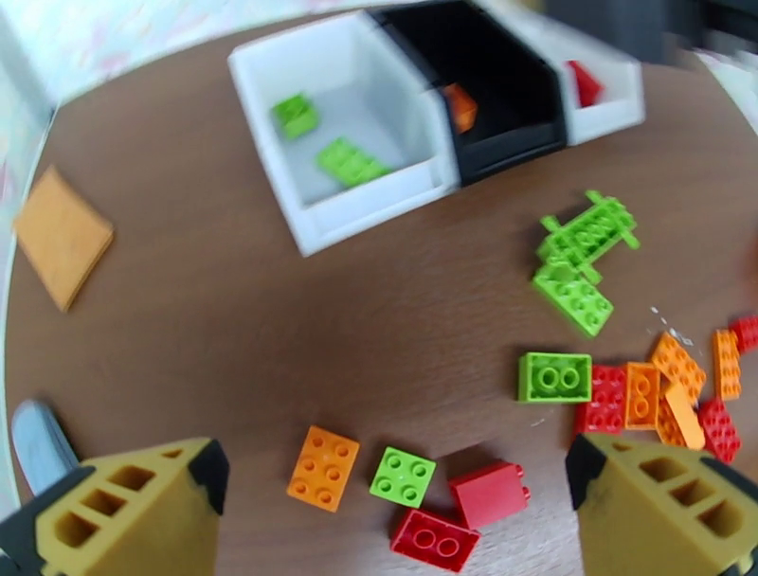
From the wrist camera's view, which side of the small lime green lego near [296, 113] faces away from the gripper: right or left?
Left.
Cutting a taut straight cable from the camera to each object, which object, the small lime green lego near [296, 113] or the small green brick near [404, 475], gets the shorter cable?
The small green brick.
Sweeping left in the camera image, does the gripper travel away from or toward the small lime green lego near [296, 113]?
Toward.
